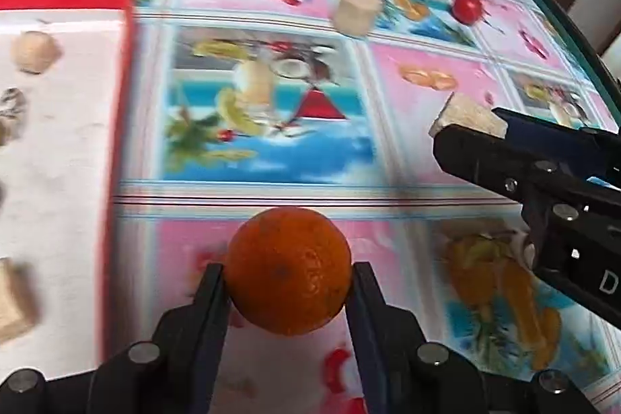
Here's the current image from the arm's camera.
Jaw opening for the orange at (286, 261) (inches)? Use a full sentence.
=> The real-world width of the orange at (286, 261) is close to 1.3 in.
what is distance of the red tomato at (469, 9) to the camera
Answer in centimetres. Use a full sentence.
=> Seen from the camera, the red tomato at (469, 9) lies at a depth of 34.8 cm.
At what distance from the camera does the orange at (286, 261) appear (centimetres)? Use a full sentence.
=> The orange at (286, 261) appears at a camera distance of 10.0 cm.
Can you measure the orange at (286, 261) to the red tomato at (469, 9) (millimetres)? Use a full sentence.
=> In the real scene, the orange at (286, 261) and the red tomato at (469, 9) are separated by 351 mm, point to point.
